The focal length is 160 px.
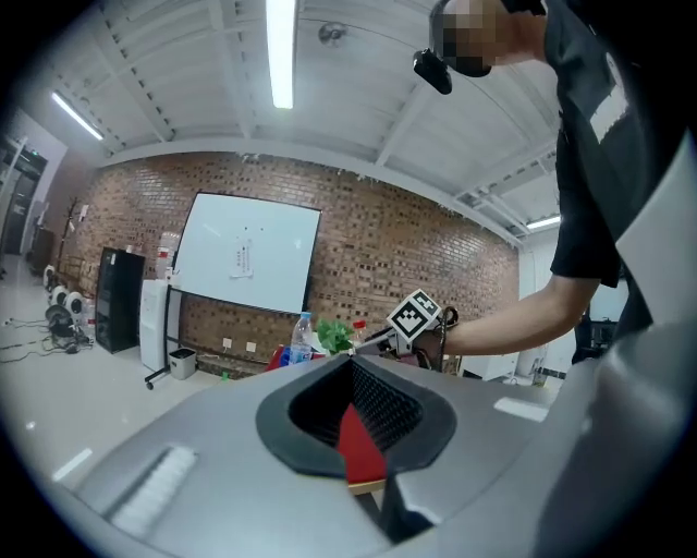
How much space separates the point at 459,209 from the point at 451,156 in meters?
0.827

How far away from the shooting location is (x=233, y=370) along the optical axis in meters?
1.318

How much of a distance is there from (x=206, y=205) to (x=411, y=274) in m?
2.224

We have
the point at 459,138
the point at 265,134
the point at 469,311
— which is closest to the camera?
the point at 459,138

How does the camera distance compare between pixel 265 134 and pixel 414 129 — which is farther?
pixel 265 134

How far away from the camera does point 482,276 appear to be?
7.210ft

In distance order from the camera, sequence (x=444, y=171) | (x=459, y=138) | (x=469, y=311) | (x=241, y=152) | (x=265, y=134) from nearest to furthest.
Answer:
(x=459, y=138)
(x=241, y=152)
(x=265, y=134)
(x=444, y=171)
(x=469, y=311)

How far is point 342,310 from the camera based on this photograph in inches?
65.06

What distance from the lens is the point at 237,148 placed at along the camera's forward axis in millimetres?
1490

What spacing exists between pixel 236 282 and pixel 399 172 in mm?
2465

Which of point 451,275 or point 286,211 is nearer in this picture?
point 286,211

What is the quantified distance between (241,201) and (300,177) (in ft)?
2.492

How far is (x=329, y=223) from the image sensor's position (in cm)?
169.4

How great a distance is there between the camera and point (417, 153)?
1.726 meters

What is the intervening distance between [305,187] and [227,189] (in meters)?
0.892

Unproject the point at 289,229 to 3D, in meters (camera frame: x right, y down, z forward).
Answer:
(-0.489, -0.394, 1.296)

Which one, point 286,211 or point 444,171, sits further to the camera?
point 444,171

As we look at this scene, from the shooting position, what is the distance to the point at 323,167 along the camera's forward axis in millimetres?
1739

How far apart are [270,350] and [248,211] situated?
131.1 cm

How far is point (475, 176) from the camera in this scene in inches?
70.06

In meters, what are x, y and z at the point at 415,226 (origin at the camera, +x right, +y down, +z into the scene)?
(0.854, -0.642, 1.949)

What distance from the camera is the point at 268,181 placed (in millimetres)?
1570

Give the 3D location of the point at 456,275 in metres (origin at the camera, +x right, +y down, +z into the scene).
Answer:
(1.521, -0.021, 2.055)
